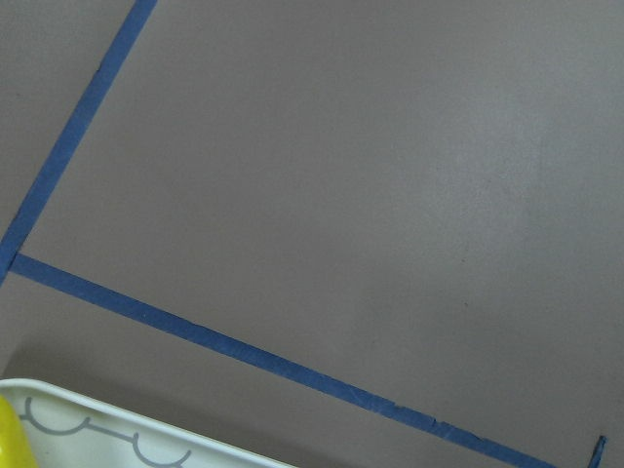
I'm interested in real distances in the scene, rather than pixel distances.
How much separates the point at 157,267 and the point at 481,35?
0.270 m

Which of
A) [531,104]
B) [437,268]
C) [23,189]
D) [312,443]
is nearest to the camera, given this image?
[23,189]

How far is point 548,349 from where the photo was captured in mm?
318

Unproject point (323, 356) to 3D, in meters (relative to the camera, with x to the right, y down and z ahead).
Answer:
(0.006, 0.071, 0.270)

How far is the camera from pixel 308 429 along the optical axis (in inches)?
10.38

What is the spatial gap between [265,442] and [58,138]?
19.9 centimetres

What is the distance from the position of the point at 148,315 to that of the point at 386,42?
0.740 feet

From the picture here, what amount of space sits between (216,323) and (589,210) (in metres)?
0.283

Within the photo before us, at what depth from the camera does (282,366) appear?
0.262 meters

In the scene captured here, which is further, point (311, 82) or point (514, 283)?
point (514, 283)

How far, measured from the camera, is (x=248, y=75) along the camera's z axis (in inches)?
10.63

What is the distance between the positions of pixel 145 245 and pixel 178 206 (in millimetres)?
28

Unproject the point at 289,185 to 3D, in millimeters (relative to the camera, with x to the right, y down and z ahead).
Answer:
(-14, -31, 272)

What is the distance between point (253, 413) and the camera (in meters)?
0.255

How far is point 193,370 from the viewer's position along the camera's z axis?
24.8 cm

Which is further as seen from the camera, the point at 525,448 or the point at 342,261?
the point at 525,448

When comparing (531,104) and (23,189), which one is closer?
(23,189)

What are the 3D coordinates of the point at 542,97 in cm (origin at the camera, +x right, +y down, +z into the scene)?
(17.0, -10.3, 33.5)

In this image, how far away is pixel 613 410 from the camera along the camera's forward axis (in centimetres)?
33.1

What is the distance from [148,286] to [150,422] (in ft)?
0.229

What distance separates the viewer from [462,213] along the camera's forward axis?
30.6cm

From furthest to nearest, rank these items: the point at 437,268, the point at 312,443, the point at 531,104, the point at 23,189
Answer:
1. the point at 531,104
2. the point at 437,268
3. the point at 312,443
4. the point at 23,189

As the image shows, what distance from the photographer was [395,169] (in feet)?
0.964
